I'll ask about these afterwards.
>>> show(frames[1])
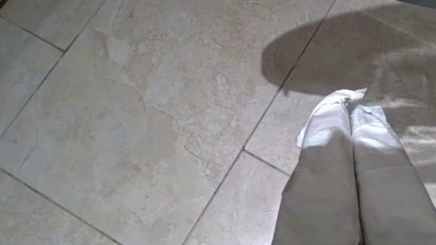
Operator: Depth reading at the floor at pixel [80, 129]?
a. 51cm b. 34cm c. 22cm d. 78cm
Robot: d
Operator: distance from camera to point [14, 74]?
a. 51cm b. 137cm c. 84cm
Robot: c
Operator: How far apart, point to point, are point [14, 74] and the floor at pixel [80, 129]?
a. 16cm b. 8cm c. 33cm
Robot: a
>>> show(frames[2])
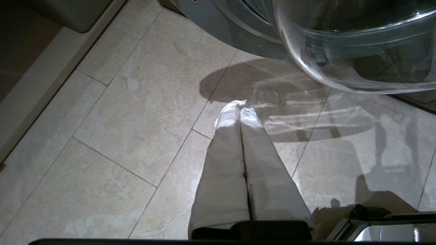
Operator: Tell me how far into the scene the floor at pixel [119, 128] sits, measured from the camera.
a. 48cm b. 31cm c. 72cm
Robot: c
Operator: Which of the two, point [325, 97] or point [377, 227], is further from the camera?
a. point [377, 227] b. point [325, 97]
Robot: b
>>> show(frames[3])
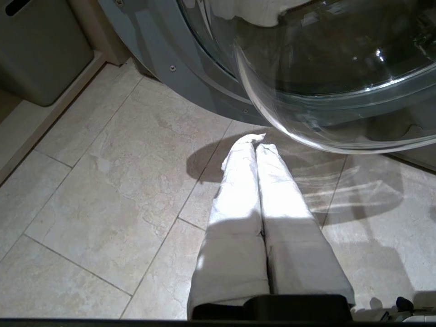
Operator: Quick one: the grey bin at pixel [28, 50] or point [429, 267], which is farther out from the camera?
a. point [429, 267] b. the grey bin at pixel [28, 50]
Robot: b
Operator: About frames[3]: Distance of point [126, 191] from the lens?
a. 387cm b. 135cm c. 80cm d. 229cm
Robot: c
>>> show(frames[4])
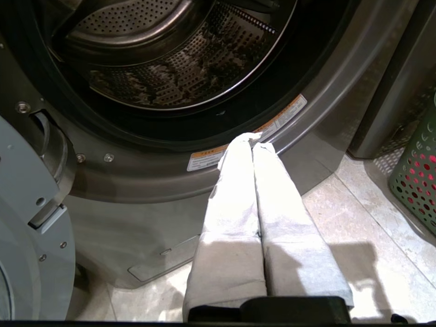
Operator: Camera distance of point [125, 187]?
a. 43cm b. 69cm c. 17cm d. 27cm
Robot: a
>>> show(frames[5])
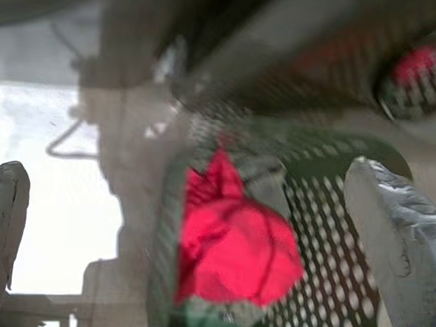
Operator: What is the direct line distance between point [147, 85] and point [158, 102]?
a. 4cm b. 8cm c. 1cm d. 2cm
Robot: a
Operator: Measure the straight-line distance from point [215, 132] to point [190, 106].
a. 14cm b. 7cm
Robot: b
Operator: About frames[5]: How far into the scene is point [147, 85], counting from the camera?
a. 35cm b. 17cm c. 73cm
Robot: c
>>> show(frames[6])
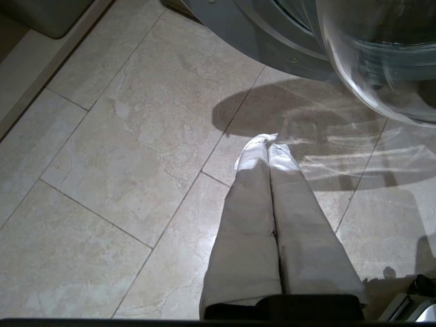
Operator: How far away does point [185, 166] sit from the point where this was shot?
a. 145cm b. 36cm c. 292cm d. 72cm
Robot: d
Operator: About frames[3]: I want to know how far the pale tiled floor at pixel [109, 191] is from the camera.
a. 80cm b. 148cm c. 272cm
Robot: a
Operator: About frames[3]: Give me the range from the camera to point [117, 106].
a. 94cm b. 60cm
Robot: a
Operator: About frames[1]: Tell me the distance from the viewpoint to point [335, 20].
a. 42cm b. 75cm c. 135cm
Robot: b
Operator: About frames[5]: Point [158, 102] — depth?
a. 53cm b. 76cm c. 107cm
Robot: b
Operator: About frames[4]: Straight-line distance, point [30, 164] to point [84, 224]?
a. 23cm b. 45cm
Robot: a
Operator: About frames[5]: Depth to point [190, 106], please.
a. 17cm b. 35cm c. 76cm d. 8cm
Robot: c
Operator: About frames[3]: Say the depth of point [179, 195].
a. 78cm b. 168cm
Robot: a
